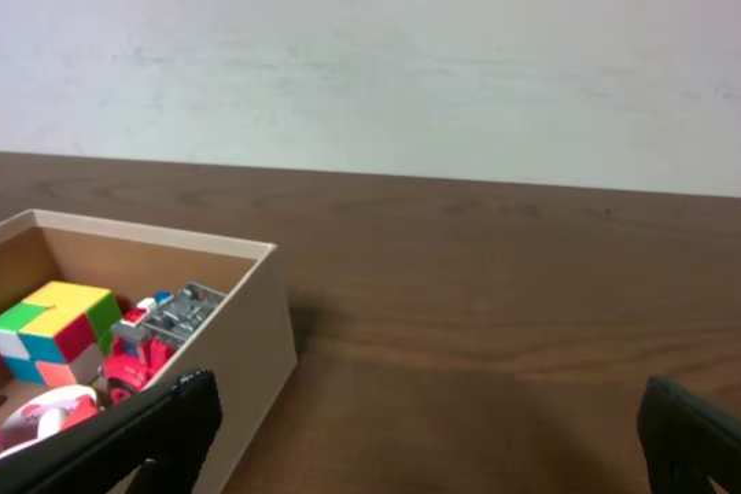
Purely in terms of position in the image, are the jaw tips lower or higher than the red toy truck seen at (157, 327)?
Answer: Lower.
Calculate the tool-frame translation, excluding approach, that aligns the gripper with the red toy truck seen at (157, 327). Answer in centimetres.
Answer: Left 14.7 centimetres / down 7.1 centimetres.
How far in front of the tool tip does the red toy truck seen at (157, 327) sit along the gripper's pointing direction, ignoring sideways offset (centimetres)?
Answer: 12.9 centimetres.
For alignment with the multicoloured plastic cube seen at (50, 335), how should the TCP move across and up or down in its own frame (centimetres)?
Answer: Left 22.9 centimetres / down 9.1 centimetres.
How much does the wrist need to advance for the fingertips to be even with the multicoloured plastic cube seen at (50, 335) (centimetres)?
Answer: 14.9 centimetres.
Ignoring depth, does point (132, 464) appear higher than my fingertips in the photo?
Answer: No.
